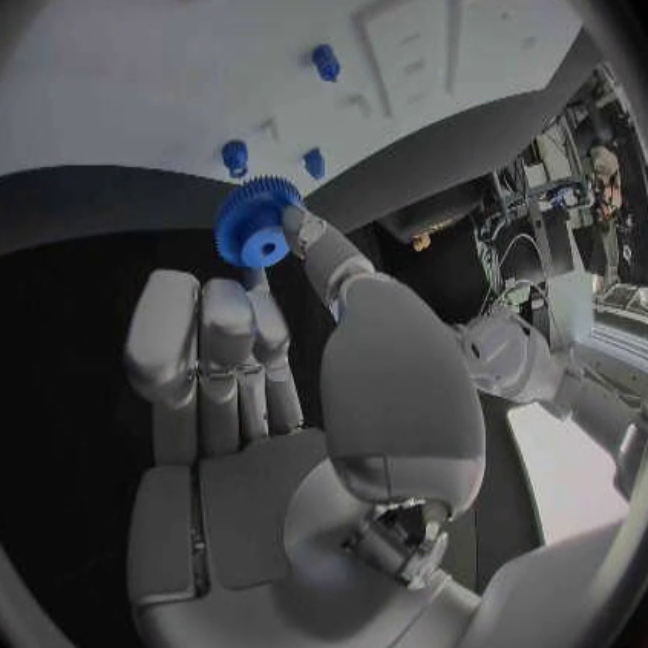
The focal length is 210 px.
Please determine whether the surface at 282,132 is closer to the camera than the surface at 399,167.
Yes.
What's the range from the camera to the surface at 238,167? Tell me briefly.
About 13.6 cm.
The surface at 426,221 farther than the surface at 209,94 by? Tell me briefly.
Something like 104.4 cm.
